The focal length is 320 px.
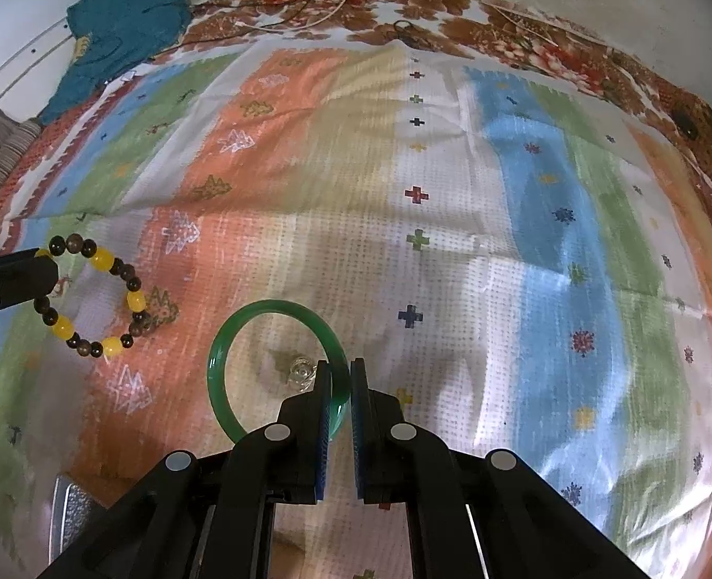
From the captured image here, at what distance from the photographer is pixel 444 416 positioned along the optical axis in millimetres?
179

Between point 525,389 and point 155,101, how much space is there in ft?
1.956

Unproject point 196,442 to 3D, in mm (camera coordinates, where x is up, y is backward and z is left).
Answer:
(-101, -175, 105)

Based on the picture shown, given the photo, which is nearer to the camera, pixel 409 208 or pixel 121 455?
pixel 121 455

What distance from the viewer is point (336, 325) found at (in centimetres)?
21.3

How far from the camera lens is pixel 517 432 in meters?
0.176

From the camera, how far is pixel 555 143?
1.031 ft

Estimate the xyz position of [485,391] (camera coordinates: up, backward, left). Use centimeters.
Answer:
(-6.5, -18.7, -8.4)

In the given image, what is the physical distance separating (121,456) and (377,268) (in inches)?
9.39

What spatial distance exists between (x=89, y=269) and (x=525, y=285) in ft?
1.253

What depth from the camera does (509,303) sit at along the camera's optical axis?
213 millimetres

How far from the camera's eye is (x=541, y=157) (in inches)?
11.74

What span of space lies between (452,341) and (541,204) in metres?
0.172

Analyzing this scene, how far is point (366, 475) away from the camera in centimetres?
6.8

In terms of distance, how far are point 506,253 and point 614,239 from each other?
15.8 centimetres

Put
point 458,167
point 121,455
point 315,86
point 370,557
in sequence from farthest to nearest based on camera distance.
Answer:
1. point 315,86
2. point 458,167
3. point 121,455
4. point 370,557

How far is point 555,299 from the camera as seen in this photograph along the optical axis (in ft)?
0.706

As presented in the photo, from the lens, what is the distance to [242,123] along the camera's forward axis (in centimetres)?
31.7

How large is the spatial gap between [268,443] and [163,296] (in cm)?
20.3

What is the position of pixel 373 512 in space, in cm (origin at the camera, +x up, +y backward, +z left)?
(-13.0, -15.4, -1.1)

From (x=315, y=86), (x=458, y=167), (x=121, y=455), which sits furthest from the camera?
(x=315, y=86)

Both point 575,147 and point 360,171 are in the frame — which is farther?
point 575,147

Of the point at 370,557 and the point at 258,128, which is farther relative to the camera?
the point at 258,128
